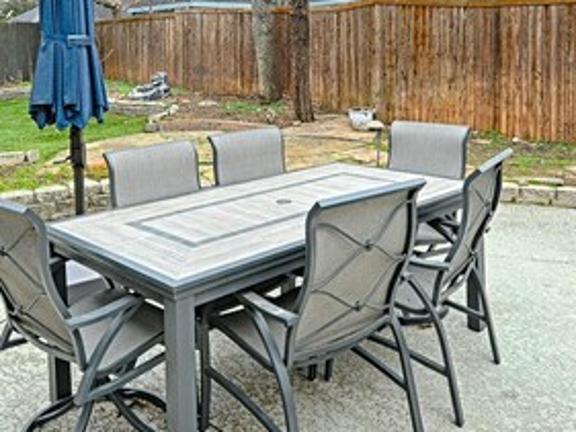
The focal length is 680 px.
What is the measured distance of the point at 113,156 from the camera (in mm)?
3179

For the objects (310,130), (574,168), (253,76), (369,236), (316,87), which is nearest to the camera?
(369,236)

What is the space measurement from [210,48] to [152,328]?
11239 mm

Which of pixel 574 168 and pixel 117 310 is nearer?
pixel 117 310

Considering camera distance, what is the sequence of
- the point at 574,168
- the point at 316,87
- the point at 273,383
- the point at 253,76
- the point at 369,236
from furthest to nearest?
the point at 253,76 → the point at 316,87 → the point at 574,168 → the point at 273,383 → the point at 369,236

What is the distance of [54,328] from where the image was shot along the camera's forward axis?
7.48 ft

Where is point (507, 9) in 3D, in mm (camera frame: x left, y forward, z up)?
(-2499, 7288, 2351)

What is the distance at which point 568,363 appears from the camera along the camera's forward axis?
3.05 metres

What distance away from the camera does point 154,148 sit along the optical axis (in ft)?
10.8

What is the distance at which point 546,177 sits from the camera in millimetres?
5981

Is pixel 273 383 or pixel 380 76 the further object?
pixel 380 76

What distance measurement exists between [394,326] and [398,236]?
0.37m

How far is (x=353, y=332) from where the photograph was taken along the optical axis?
2.42 metres

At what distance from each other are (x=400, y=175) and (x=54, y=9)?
2.17 m

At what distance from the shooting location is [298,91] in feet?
28.3

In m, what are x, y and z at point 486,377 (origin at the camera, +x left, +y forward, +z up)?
(-0.87, 2.97, -0.70)

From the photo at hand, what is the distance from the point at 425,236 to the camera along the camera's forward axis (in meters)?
3.82

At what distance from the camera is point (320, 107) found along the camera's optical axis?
32.4 feet

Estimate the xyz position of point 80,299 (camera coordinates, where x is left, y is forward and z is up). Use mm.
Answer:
(793, 2806, -314)

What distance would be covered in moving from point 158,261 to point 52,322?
1.22 ft

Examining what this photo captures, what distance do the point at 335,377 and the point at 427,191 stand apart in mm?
935

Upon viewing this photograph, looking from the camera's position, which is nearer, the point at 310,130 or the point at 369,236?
the point at 369,236

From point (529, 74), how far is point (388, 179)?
15.6ft
